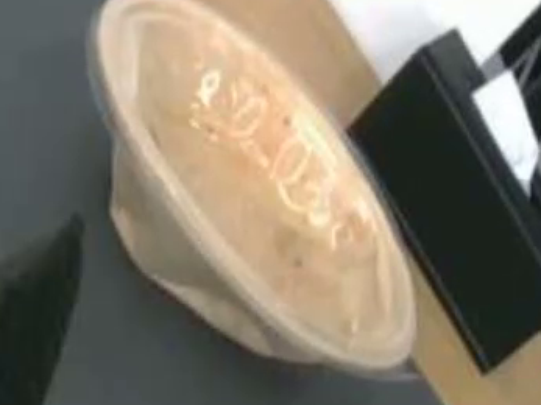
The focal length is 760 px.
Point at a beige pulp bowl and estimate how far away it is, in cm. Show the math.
Pixel: (248, 209)
Edge pixels: (146, 273), (329, 118)
Apparent span = sqrt((329 - 146)^2 + (273 - 118)^2) = 240 px
Physical span ≈ 13.9 cm
Distance from the camera = focal length * physical span / apparent span = 760 * 13.9 / 240 = 44.0 cm
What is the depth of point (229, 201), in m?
0.427
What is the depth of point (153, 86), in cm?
38.8
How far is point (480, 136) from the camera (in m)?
0.618
